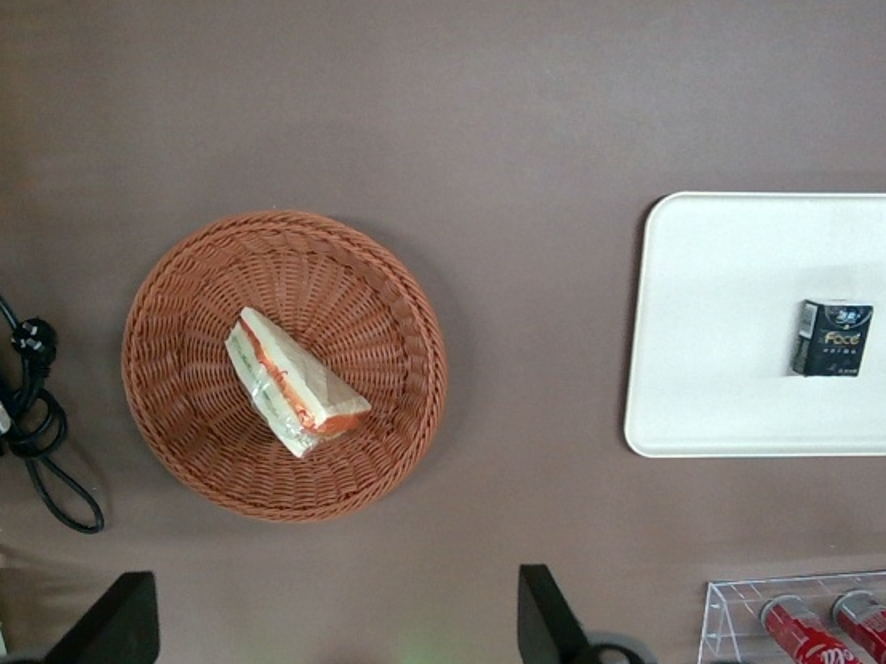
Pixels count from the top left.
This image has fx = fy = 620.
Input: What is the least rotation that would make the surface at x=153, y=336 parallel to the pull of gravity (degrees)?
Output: 31°
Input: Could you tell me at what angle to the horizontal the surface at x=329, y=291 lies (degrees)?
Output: 2°
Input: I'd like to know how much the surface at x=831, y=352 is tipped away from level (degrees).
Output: 2°
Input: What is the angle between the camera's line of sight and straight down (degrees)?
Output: 13°
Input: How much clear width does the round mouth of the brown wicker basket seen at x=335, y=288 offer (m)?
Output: 0.27 metres
